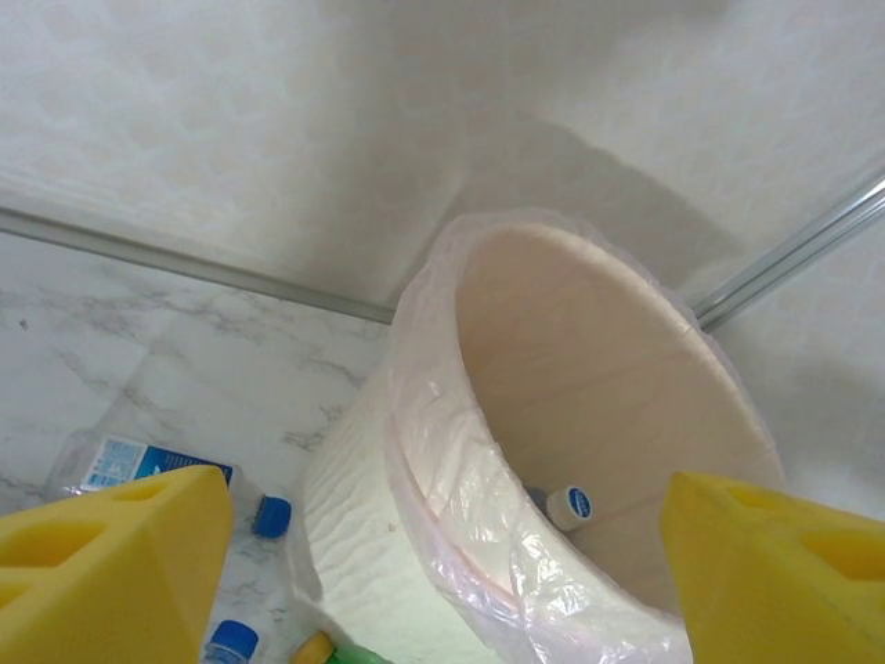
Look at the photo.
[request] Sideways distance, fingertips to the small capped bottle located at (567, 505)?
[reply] 9.5 cm to the right
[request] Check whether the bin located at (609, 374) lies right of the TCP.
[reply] Yes
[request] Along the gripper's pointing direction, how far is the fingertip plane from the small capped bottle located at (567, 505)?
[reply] 23.5 cm
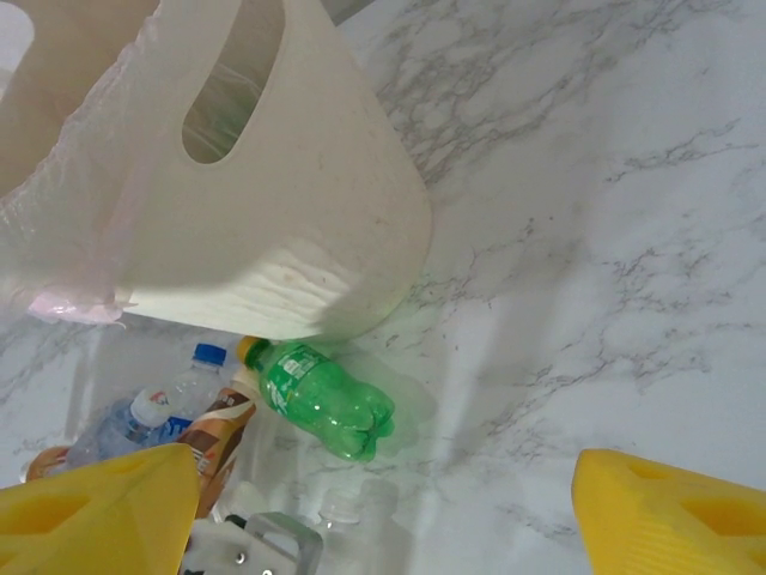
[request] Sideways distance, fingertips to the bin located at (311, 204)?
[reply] 4.2 cm to the left
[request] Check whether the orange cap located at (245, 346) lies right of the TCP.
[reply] No
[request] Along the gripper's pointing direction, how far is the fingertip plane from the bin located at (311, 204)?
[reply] 19.0 cm
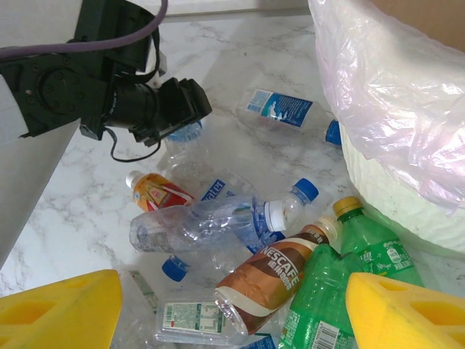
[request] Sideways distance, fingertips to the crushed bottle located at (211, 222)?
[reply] 2.5 cm to the left
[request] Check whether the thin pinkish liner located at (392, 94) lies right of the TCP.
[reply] Yes
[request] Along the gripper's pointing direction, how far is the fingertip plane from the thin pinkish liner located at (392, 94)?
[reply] 3.7 cm
